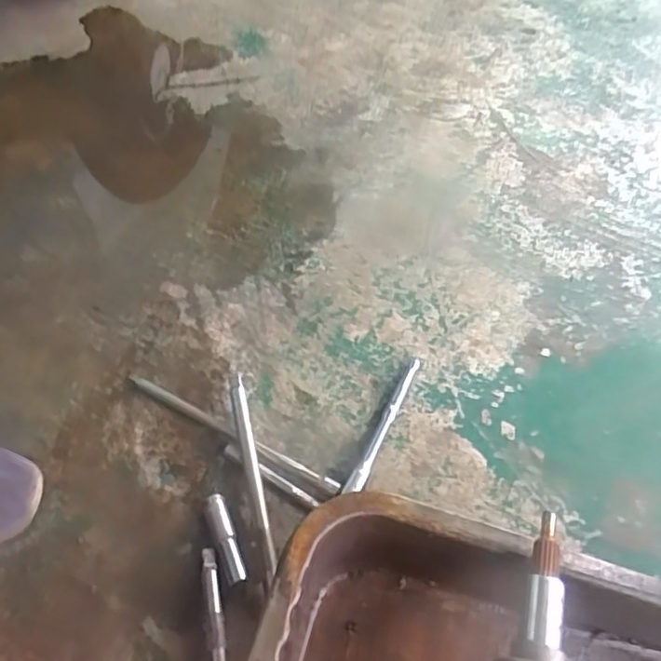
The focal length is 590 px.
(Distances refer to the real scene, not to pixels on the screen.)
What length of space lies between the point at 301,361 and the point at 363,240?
21.0cm

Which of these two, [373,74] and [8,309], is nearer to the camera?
[8,309]

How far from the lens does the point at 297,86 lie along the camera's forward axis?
1.02 meters

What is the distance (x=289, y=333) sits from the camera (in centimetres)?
68.3

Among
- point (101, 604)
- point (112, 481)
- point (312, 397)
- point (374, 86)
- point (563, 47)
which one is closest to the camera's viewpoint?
point (101, 604)

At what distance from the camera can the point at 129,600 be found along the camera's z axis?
0.49 metres

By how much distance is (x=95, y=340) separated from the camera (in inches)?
25.88

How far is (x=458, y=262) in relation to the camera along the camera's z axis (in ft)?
2.56

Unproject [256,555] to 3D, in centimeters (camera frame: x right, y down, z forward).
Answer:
(-6.5, 19.8, 52.0)

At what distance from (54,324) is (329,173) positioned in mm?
434

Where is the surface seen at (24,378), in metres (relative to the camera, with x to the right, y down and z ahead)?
(-0.324, 0.051, 0.625)

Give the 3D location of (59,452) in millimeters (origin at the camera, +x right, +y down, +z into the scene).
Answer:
(-260, 118, 567)

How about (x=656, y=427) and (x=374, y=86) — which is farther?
(x=374, y=86)

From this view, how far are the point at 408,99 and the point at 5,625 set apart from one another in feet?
3.05

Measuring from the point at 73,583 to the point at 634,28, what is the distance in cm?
145.1

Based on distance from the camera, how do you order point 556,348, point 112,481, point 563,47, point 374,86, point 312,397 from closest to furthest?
point 112,481, point 312,397, point 556,348, point 374,86, point 563,47

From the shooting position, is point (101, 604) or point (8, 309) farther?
point (8, 309)

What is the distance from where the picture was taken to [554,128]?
993mm

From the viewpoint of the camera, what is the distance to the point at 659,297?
29.92 inches

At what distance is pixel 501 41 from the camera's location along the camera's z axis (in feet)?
3.86

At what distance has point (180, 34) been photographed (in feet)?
3.59

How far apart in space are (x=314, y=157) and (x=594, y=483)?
581 millimetres

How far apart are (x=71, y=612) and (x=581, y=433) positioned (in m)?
0.51
